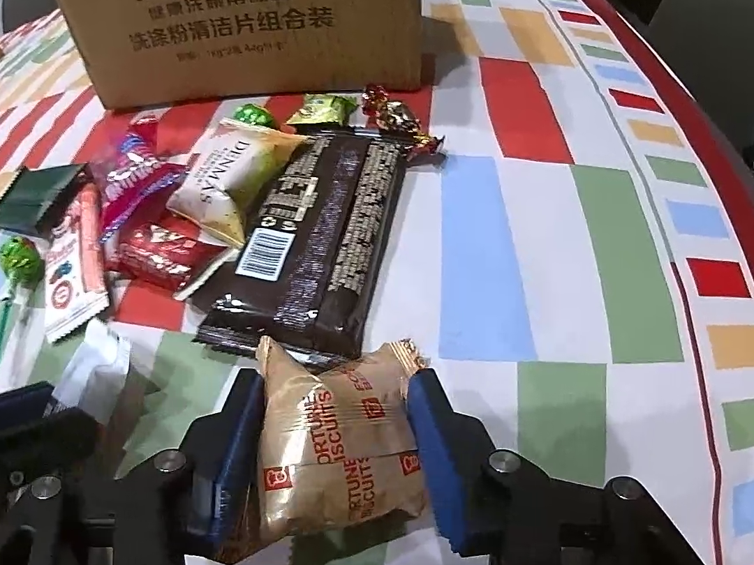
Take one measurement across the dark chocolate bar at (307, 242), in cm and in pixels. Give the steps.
Physical span ≈ 5.5 cm
Edge pixels: (249, 228), (380, 260)
Span in the image = √((380 − 249)² + (260 − 228)²) = 135 px
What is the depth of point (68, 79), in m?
0.36
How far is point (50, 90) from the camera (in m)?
0.35
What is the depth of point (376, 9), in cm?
20.1
